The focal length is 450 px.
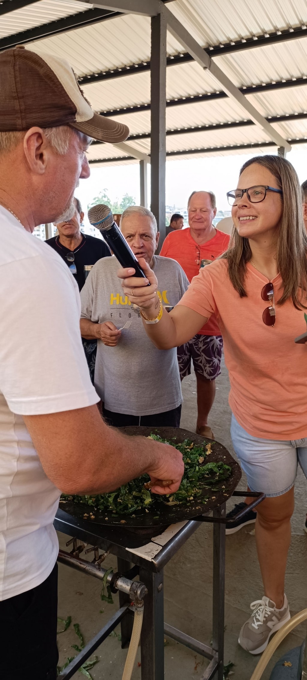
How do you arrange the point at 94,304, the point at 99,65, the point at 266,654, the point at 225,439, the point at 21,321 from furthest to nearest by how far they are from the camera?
the point at 99,65 → the point at 225,439 → the point at 94,304 → the point at 266,654 → the point at 21,321

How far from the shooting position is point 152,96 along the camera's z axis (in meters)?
4.85

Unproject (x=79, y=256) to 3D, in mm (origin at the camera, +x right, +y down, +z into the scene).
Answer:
(-553, -626, 3338)

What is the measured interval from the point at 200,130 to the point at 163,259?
739 cm

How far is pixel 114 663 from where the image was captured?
1.98 meters

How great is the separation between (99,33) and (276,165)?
4981 mm

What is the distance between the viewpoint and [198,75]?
21.5 feet

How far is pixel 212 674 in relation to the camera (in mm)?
1835

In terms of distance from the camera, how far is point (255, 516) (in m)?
2.98

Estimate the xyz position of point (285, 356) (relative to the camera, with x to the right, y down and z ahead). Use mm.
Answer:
(532, 68, 1804)

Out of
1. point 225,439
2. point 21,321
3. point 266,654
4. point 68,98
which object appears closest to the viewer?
point 21,321

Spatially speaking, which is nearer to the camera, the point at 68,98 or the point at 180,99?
the point at 68,98

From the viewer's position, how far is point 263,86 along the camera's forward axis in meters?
6.94

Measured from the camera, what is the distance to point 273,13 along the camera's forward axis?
4965 millimetres

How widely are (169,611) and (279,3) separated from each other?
569 centimetres

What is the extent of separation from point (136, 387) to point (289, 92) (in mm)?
6645

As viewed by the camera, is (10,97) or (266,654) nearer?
(10,97)

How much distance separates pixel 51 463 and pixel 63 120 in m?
0.67

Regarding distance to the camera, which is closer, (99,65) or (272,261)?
(272,261)

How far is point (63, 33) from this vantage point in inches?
221

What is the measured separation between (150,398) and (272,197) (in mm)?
1178

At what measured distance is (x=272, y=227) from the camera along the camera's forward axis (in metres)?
1.83

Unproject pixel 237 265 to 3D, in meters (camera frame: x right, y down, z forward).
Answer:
(0.36, -0.32, 1.89)
